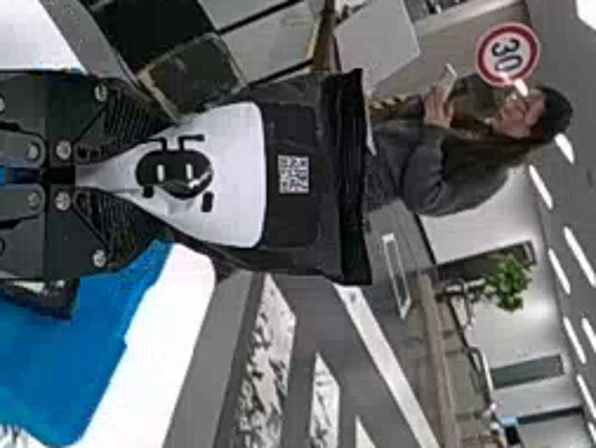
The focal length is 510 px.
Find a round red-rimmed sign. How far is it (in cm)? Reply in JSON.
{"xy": [507, 53], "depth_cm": 363.8}
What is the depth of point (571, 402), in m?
7.594
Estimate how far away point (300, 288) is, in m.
3.372
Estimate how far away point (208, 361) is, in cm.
215.2
